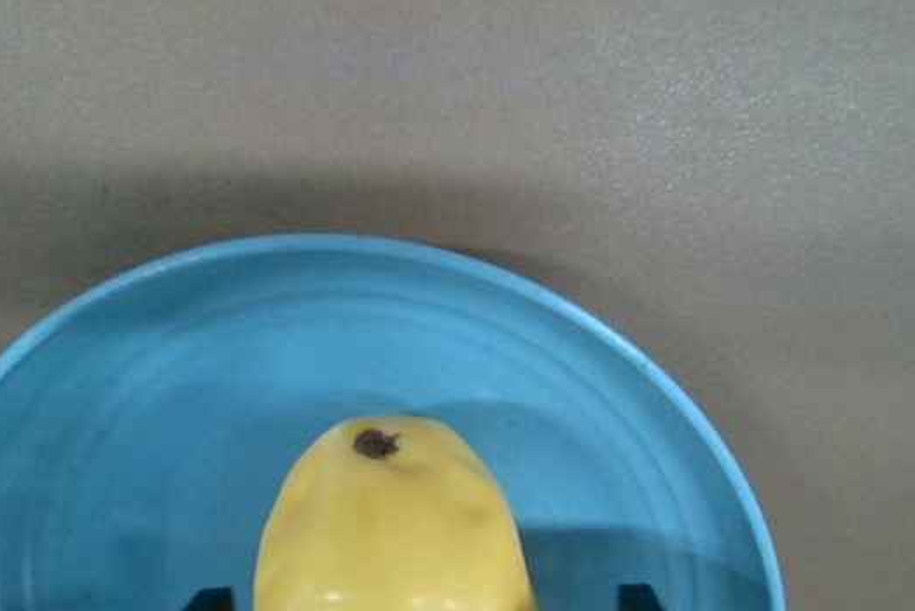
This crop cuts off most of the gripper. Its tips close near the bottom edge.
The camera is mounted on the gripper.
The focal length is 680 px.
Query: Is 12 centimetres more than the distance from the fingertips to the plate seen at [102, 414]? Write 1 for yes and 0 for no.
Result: 1
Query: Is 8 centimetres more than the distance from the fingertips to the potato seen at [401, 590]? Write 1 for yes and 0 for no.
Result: 1
